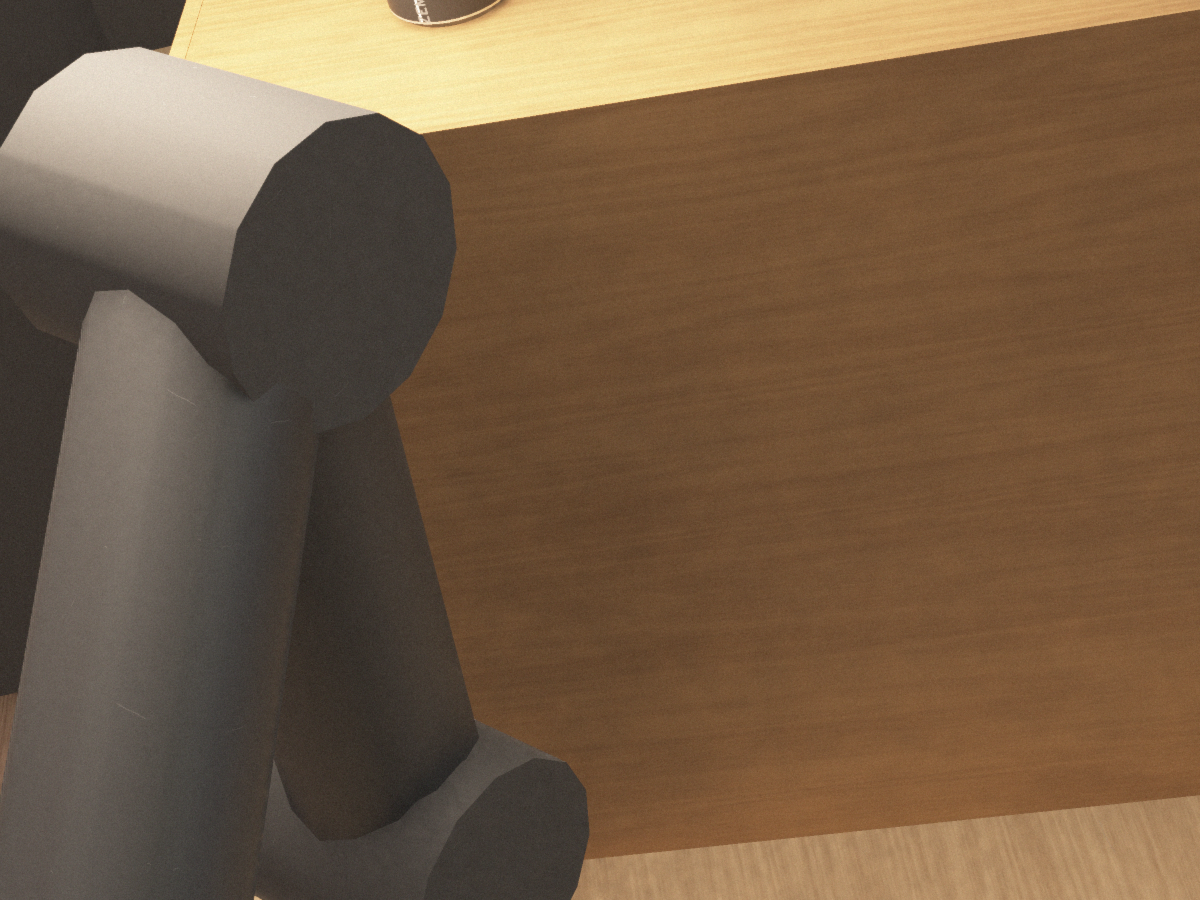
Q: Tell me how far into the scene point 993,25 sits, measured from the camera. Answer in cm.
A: 80.5cm.
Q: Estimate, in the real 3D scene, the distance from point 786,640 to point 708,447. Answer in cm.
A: 12.2cm.
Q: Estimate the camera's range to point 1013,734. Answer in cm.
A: 104.6cm.
